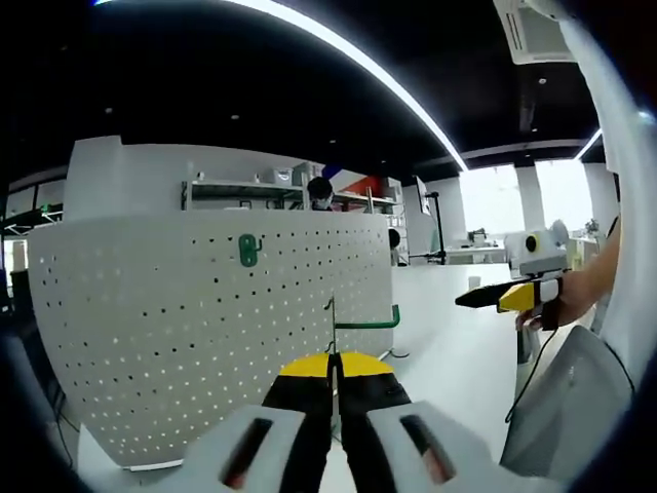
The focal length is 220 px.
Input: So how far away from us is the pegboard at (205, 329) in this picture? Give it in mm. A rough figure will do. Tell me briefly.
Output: Looks like 231 mm.
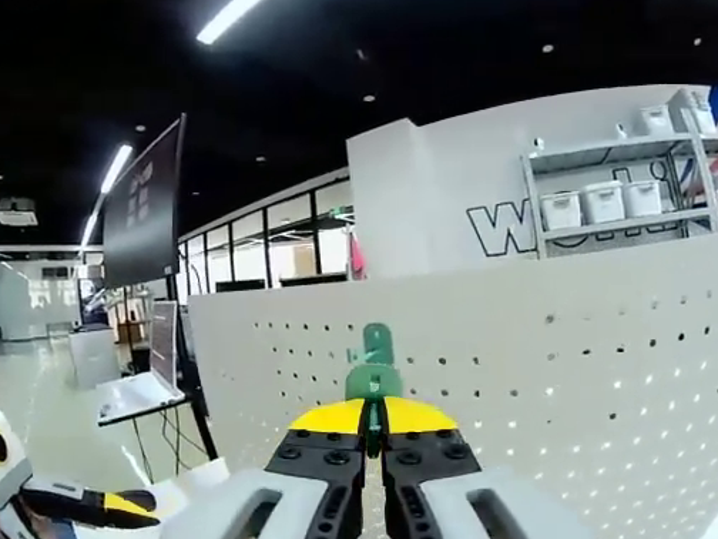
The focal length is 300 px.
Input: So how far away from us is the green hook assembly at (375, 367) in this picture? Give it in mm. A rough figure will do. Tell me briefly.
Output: Looks like 127 mm.
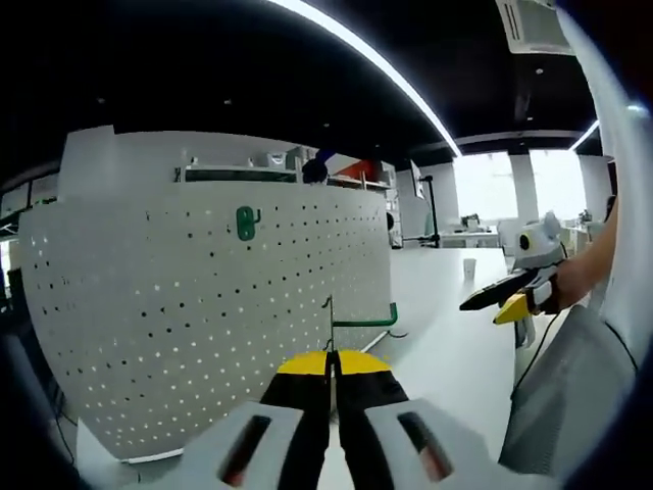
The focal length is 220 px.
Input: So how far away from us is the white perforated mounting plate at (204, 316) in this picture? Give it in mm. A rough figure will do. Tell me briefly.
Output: Looks like 225 mm.
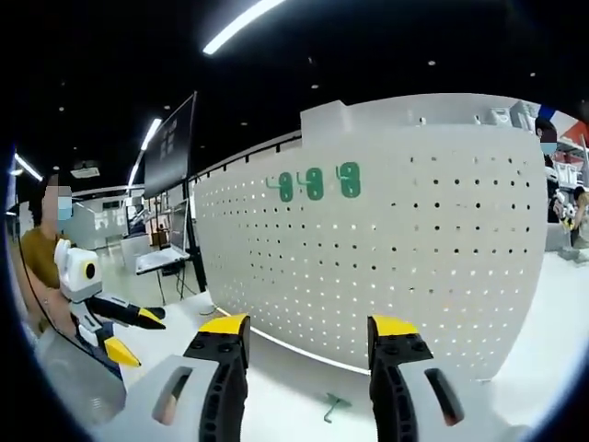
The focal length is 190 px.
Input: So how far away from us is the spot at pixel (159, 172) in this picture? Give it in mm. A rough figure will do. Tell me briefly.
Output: Looks like 697 mm.
